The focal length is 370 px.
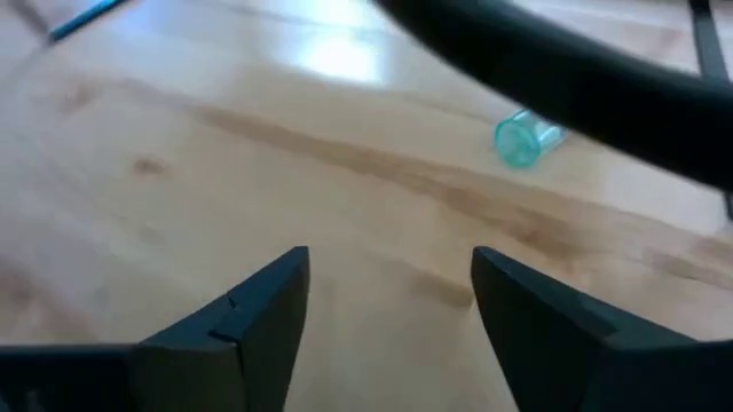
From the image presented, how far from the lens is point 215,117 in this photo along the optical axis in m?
0.193

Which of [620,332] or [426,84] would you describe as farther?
[426,84]

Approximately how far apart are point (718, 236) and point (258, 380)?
17.1 cm

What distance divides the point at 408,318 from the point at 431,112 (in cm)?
10.7

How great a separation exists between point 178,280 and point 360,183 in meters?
0.081

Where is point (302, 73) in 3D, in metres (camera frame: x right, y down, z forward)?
(-0.035, -0.074, 0.213)

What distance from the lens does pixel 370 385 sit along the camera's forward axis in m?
0.114

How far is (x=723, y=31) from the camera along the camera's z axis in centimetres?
21.9

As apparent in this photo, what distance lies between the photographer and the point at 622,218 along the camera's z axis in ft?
0.479

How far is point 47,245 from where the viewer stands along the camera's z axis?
0.150m

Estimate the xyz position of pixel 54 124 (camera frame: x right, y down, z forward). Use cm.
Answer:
(-16.5, -4.2, 19.5)

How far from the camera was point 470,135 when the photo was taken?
17.7cm

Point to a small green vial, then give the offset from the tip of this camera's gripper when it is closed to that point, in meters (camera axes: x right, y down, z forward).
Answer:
(526, 137), offset (0.059, -0.046, 0.048)

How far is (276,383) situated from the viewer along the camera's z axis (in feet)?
0.251

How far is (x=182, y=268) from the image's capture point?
0.141 metres

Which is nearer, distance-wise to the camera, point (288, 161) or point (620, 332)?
point (620, 332)

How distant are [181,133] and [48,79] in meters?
0.109
